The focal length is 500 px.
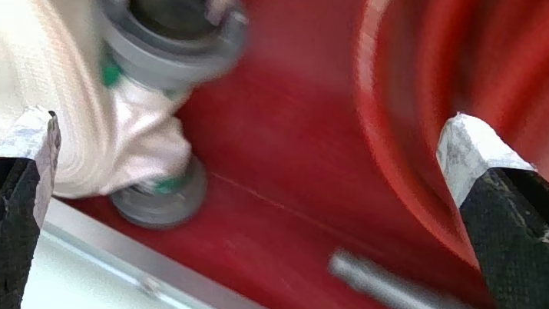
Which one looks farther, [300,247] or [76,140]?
[300,247]

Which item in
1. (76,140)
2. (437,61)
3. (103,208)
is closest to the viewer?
(437,61)

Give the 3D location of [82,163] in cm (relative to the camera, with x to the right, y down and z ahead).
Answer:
(-17.2, 0.8, 42.2)

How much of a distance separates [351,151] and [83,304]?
0.962 ft

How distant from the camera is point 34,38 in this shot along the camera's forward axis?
12.65 inches

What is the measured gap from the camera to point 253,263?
54.1cm

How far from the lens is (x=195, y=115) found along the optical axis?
0.526m

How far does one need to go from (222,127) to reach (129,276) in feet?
0.596

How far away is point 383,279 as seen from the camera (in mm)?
492

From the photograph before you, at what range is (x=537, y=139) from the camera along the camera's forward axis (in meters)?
0.279

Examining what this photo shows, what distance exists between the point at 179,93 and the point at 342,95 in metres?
0.153

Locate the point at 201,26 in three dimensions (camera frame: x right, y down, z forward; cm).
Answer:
(-5.4, -9.3, 35.2)

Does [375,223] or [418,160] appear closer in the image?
[418,160]

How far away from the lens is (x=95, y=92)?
0.357 m

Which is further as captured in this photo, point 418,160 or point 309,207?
point 309,207

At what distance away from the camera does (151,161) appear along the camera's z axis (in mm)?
481

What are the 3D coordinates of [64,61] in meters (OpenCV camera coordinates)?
(-0.149, -0.066, 0.331)

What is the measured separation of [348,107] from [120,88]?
203 millimetres

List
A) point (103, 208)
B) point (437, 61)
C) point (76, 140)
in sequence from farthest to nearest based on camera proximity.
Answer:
point (103, 208)
point (76, 140)
point (437, 61)

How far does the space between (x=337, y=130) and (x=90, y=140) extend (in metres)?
0.228

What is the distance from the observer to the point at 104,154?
41.0 centimetres

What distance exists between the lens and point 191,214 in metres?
0.543

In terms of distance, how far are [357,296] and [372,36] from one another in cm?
33.1
